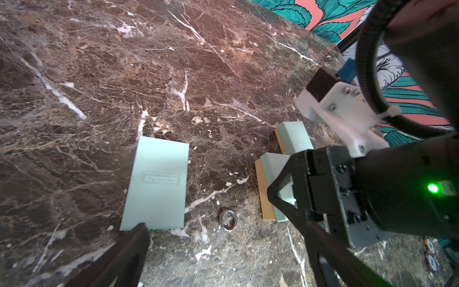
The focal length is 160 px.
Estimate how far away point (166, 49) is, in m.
0.26
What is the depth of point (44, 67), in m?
0.17
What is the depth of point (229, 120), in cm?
25.8
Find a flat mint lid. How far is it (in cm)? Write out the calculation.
Position in the image: (156, 183)
Edges: (129, 183), (185, 192)
Apparent size = sqrt((185 - 129)^2 + (192 - 183)^2) = 57 px
Real size ≈ 5.1 cm
Depth = focal length * real size / apparent size = 160 * 5.1 / 57 = 14.3 cm
